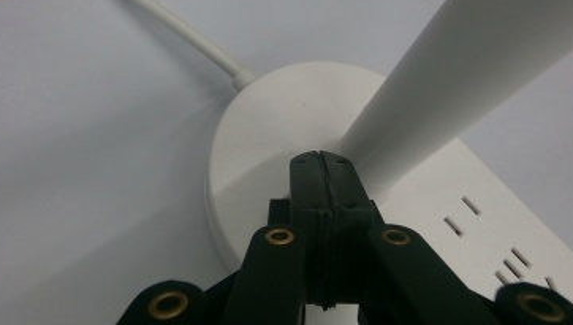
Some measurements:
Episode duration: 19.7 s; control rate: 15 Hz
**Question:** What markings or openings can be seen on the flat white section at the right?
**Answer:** Short, narrow dark slots

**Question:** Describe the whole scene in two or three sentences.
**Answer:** A dark gripper with brass-coloured round fittings reaches in from the bottom, its jaws closed together. Beyond it, a white device with a rounded base, a thick slanted post and a flat section with narrow slots rests on a plain pale surface. A white cable runs from the base toward the top left.

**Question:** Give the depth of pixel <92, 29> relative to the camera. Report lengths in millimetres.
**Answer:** 158

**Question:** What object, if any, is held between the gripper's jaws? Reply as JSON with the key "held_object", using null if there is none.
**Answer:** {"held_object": null}

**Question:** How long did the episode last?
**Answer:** 19.7 s

